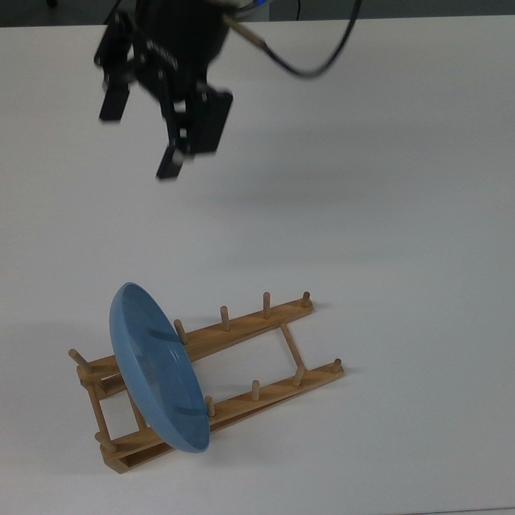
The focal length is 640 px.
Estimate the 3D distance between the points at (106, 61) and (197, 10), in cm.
13.6
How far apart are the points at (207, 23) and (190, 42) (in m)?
0.019
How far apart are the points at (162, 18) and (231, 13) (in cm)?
5.5
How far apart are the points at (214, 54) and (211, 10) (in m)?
0.043
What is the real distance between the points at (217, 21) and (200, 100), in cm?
6.2
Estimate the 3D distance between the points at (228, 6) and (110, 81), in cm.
14.1
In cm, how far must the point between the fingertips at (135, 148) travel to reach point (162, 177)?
5.0
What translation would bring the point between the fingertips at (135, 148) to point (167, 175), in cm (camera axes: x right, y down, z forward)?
3.5, 2.9, -3.0
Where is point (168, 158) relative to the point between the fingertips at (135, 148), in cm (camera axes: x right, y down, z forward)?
3.7, 1.5, -3.8
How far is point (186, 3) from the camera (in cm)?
48.4
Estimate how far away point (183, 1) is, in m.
0.482
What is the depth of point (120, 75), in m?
0.564
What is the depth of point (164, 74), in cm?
52.7
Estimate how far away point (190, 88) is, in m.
0.526
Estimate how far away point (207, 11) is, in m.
0.489
